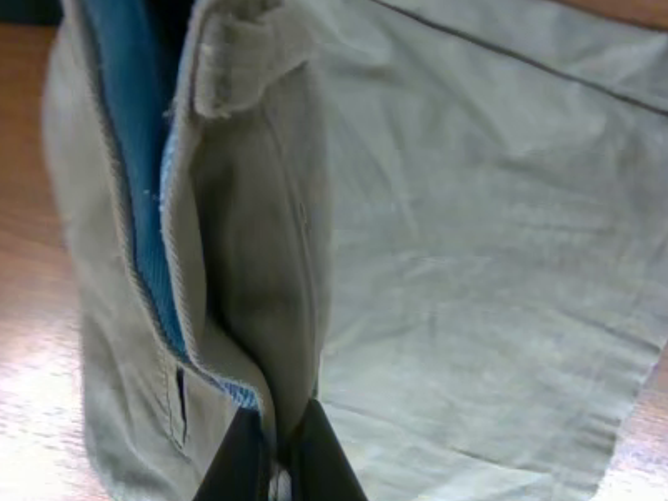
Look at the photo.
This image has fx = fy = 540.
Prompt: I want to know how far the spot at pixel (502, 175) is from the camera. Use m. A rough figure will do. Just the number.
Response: 0.30

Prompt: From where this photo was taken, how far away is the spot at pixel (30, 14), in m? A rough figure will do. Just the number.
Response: 0.29

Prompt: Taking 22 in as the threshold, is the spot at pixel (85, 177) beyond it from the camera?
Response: No

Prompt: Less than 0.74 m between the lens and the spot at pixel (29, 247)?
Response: Yes

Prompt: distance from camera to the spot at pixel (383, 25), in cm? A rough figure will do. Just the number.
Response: 28

